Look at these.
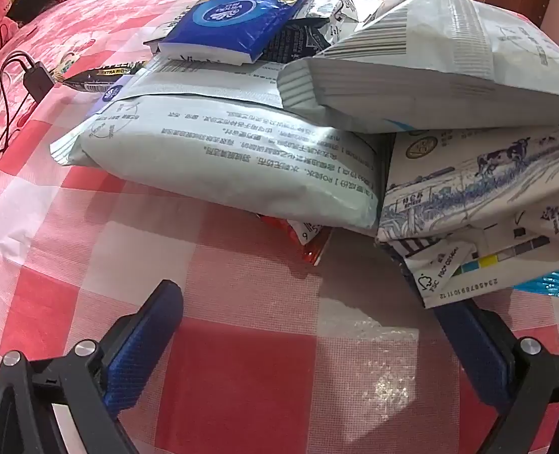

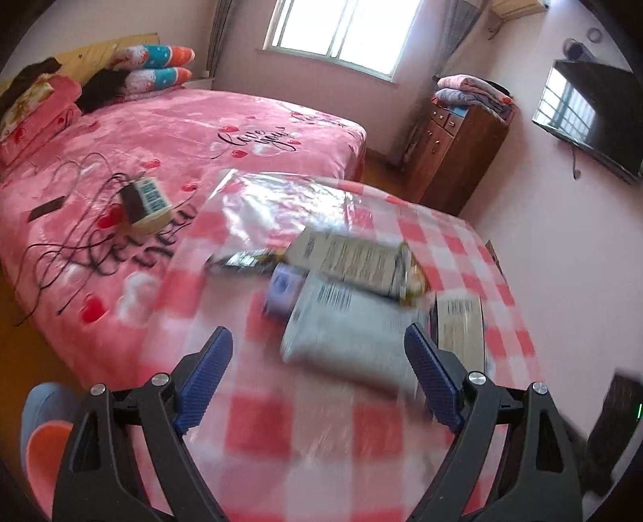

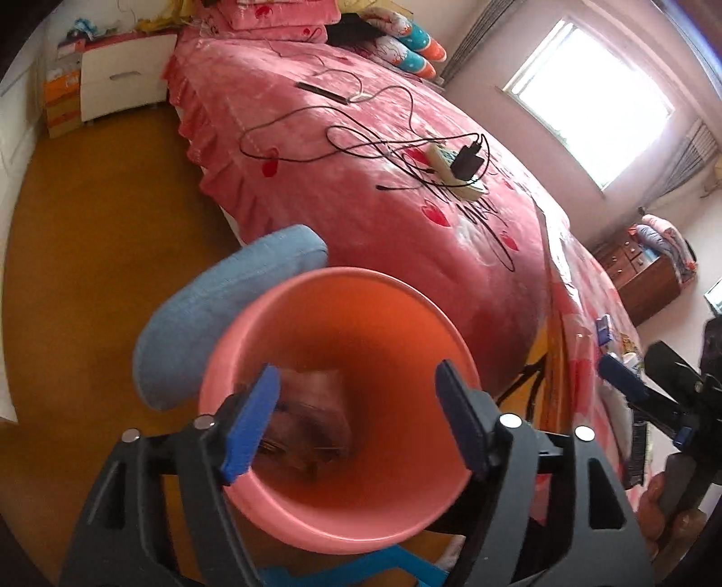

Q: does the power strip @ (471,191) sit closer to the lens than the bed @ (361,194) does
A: no
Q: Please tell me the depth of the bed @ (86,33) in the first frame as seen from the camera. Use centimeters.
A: 59.8 centimetres
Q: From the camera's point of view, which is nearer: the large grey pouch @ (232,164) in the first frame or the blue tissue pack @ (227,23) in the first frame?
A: the large grey pouch
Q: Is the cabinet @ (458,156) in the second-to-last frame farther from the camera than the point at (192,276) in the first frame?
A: yes
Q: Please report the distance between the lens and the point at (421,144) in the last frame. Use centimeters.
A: 60.3 centimetres
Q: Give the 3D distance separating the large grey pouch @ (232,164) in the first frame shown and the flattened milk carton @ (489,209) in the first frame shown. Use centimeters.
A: 7.2 centimetres
